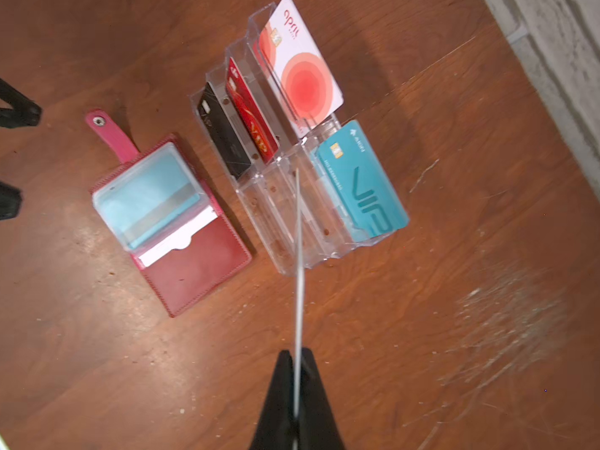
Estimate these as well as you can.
Checking the red cover at [182, 277] against the teal credit card at [345, 154], the farther from the camera turns out to be the red cover.
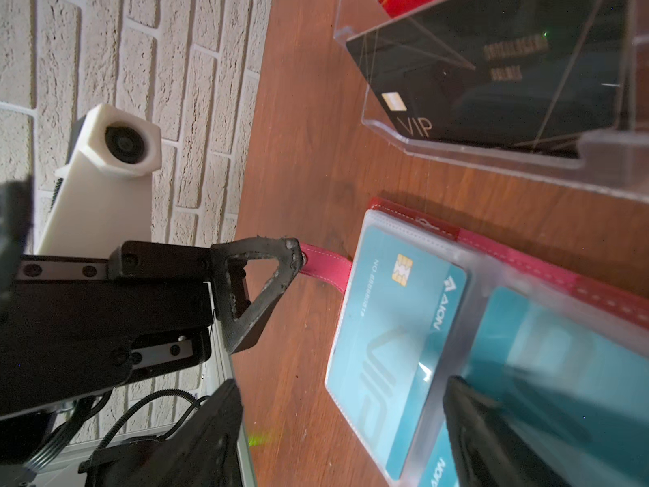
Checking the teal credit card at [405, 293] against the black VIP card at [494, 73], the farther from the camera turns out to be the teal credit card.
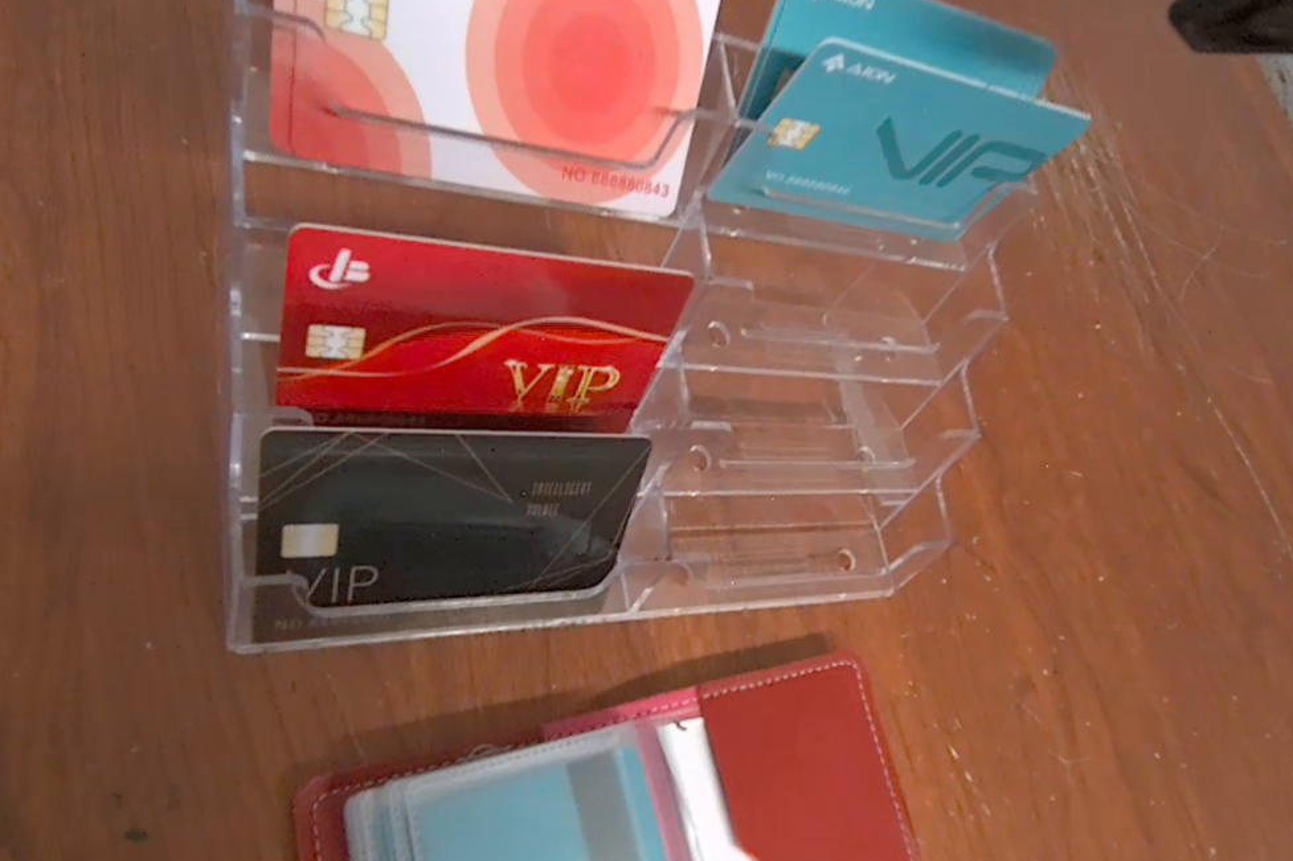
Checking the red VIP card at [424, 333] against the teal card at [892, 146], the farther from the camera turns out to be the teal card.
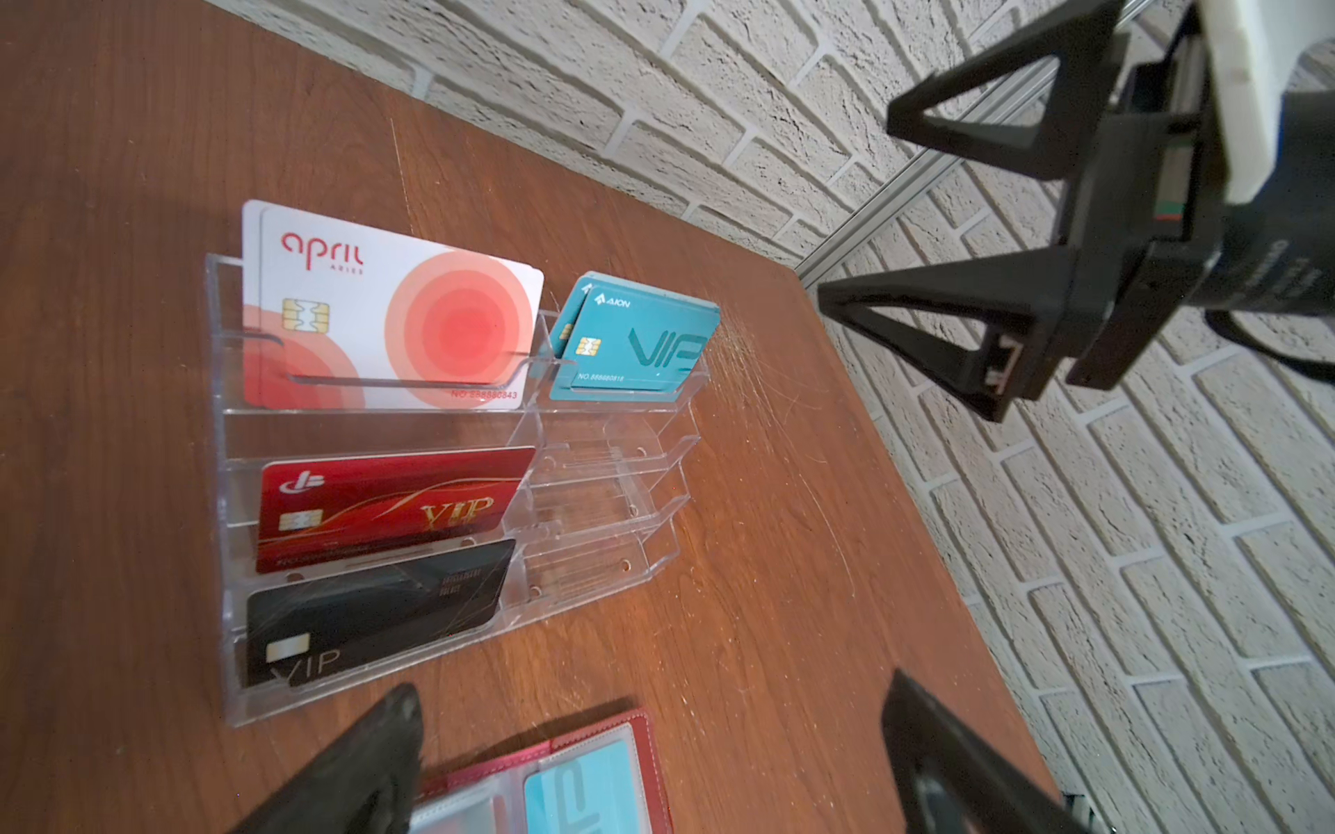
Checking the black VIP card at [331, 623] against the teal credit card at [633, 337], the farther from the camera turns out to be the teal credit card.
